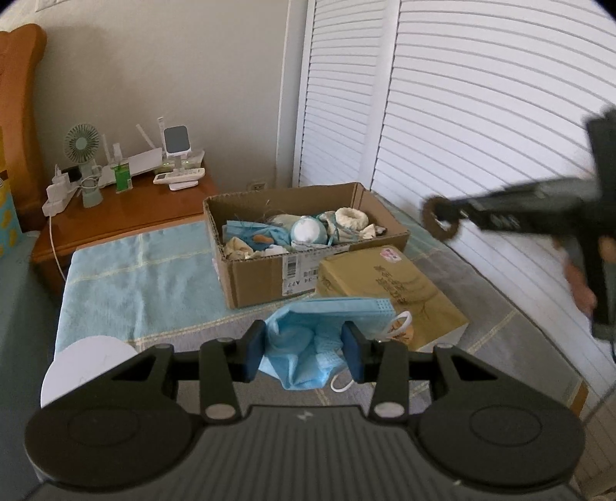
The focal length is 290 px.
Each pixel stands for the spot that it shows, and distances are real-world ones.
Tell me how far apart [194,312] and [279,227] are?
0.484ft

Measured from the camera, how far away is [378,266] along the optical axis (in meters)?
0.278

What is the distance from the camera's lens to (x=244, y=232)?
0.335 m

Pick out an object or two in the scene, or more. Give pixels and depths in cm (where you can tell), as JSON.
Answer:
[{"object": "brown ring", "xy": [433, 227]}, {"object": "open cardboard box", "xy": [270, 278], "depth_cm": 28.2}, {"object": "wooden nightstand", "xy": [127, 216], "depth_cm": 53.2}, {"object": "closed tan carton", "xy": [393, 293]}, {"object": "crumpled blue face mask", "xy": [327, 332], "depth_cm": 14.2}]

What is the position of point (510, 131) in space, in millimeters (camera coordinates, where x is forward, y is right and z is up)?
(287, 282, 175)

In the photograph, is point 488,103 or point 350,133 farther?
point 350,133

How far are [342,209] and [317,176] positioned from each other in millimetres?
544

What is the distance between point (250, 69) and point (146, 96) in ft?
1.118

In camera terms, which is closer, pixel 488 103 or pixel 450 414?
pixel 450 414

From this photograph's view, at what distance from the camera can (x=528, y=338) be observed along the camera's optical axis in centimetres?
27.5

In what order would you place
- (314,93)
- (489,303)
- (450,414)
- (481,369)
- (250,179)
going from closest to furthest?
(450,414)
(481,369)
(489,303)
(314,93)
(250,179)

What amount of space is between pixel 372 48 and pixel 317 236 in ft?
1.602

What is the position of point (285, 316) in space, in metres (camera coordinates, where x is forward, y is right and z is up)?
(0.138, -0.009, -0.028)

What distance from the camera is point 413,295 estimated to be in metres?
0.247

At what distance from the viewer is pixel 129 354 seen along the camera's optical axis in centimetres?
16.5

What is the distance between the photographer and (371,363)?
0.320 feet

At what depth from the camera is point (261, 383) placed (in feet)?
0.766

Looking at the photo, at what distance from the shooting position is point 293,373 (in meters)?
0.140
